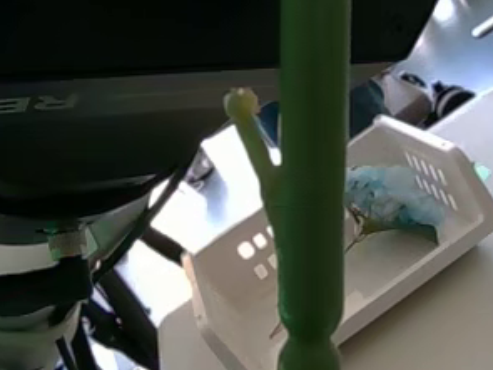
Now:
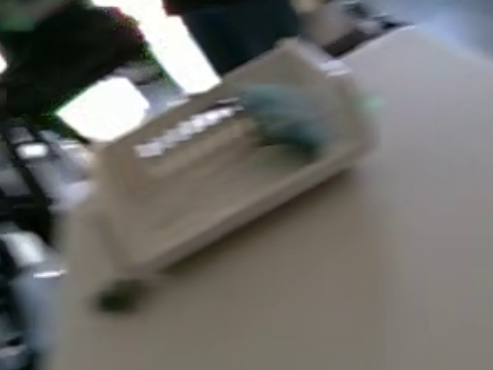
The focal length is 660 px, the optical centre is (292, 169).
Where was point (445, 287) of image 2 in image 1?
out of view
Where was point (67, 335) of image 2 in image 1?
out of view
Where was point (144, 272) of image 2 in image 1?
out of view
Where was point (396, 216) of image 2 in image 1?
out of view
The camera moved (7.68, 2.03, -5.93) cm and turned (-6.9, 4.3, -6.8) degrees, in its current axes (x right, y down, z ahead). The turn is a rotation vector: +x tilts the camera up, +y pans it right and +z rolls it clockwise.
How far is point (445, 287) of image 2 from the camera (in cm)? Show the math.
Same point in image 1: out of view, so can't triangulate
Depth ~ 63.1 cm
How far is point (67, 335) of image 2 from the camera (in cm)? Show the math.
Same point in image 1: out of view, so can't triangulate
Depth ~ 82.9 cm
